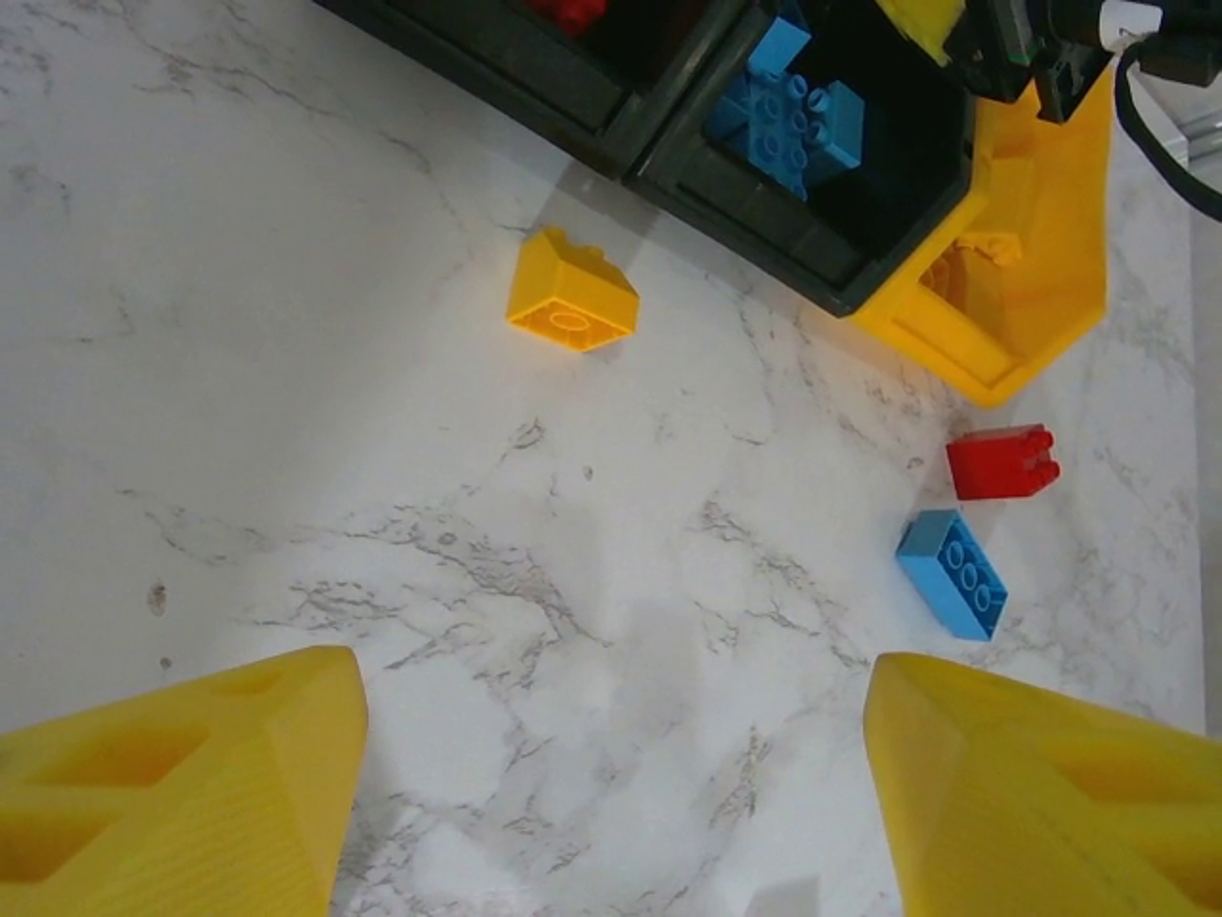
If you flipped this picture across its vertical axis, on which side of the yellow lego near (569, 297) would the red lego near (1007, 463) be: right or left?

Left.

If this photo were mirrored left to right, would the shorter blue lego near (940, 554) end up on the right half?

No.

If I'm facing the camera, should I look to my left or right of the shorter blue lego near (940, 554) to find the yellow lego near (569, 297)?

Right.

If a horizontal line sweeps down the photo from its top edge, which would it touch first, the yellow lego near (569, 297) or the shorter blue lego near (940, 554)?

The yellow lego.

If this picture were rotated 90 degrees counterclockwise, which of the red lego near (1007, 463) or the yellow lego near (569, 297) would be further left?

The yellow lego.

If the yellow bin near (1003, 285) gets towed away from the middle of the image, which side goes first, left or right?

Right.

